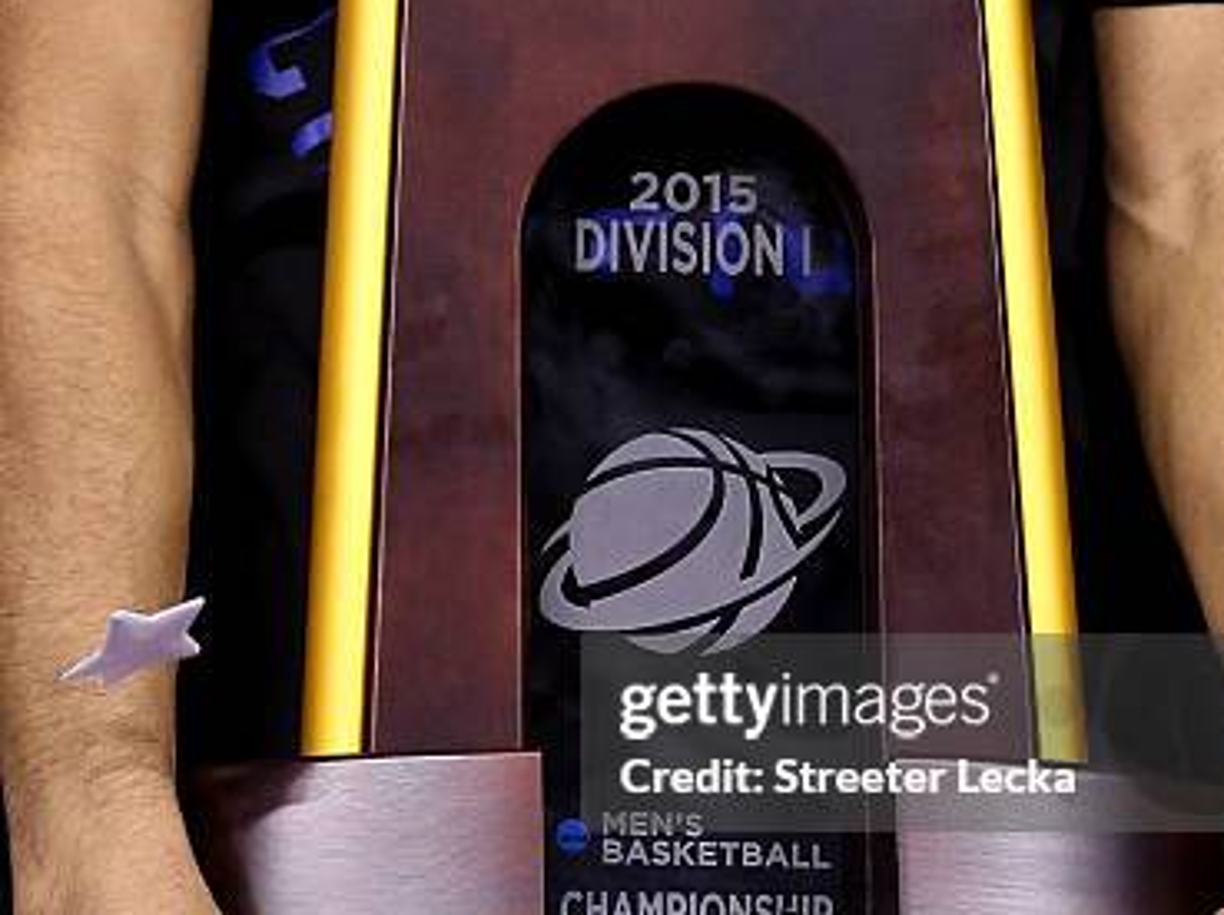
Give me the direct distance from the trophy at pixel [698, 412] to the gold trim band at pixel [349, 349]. approx 0.13m
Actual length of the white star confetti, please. 0.05m or so.
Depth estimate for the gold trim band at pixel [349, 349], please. 1.81m from the camera.
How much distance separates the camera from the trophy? Roughly 1.88m from the viewpoint.
